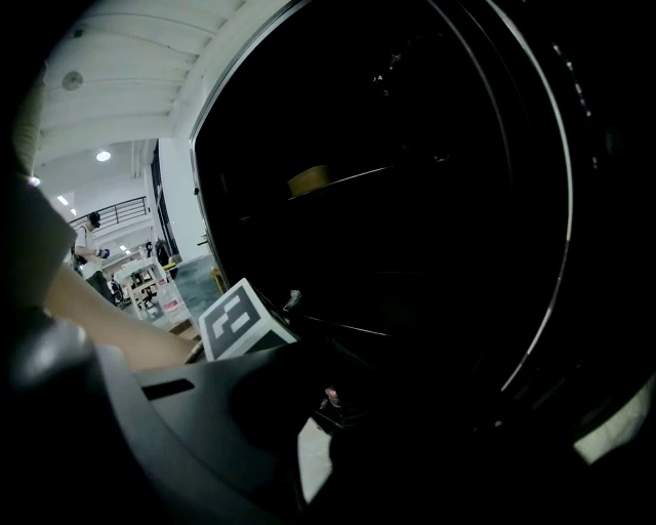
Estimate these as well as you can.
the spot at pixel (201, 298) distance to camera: 955 millimetres
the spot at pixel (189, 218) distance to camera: 1598 millimetres
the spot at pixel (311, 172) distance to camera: 245 millimetres
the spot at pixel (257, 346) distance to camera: 89 millimetres
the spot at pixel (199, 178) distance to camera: 186 millimetres
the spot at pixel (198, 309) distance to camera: 927 millimetres
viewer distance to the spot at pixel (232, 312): 110 millimetres
